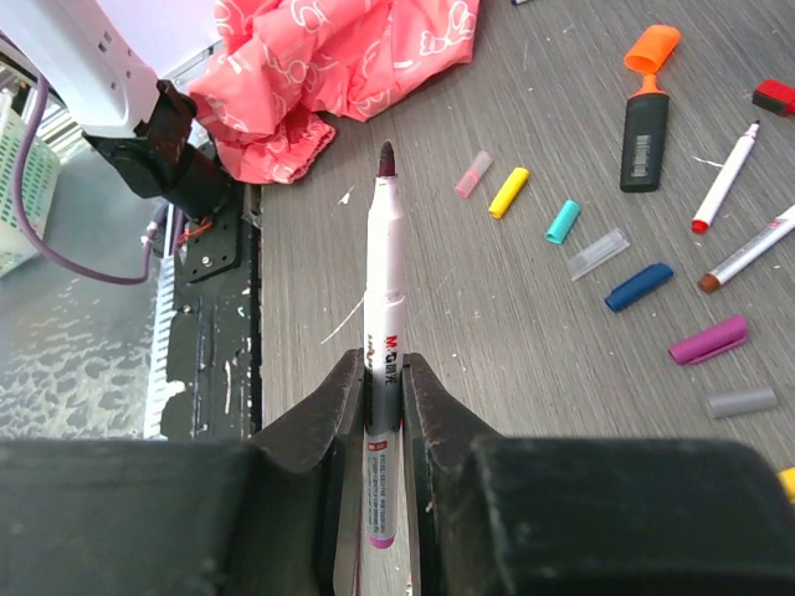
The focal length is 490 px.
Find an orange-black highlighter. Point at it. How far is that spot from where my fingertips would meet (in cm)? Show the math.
Where the fingertips would meet: at (383, 362), depth ≈ 14.9 cm
Orange-black highlighter: at (644, 118), depth ≈ 33.8 cm
Forward = object depth - fingertip depth = 33.8 - 14.9 = 18.9 cm
Right of the fingertips ≈ 17.9 cm
Down from the fingertips ≈ -14.7 cm
Distance = √(forward² + right² + down²) = √(18.9² + 17.9² + (-14.7)²) = 29.9 cm
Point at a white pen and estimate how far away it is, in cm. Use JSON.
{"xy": [702, 220], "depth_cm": 30.1}
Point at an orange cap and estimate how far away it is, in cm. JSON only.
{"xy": [650, 52], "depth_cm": 35.8}
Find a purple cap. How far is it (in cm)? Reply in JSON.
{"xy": [716, 340], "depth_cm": 27.1}
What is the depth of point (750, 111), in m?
0.323
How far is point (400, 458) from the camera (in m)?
0.135
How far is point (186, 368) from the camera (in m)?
0.465
